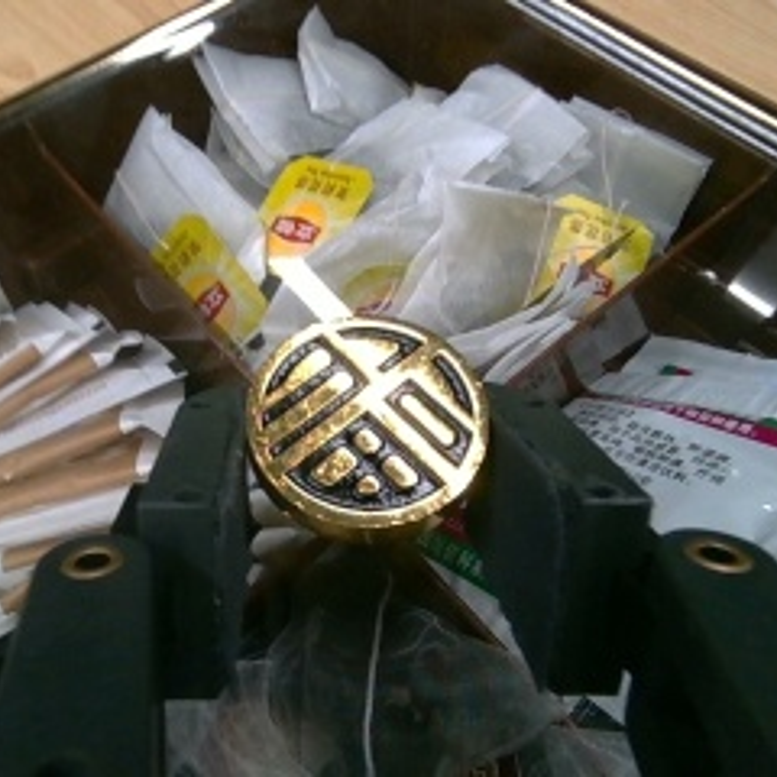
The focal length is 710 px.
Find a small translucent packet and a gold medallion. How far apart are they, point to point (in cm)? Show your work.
Small translucent packet: at (493, 98), depth ≈ 18.2 cm
Gold medallion: at (364, 412), depth ≈ 8.8 cm
Offset in the image plane ≈ 8.9 cm
Depth offset = 18.2 − 8.8 = 9.4 cm
Total distance = √(offset in the image plane² + depth offset²) = √(8.9² + 9.4²) = 12.9 cm
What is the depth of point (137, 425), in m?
0.143
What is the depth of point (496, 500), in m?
0.086
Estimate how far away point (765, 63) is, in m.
0.256
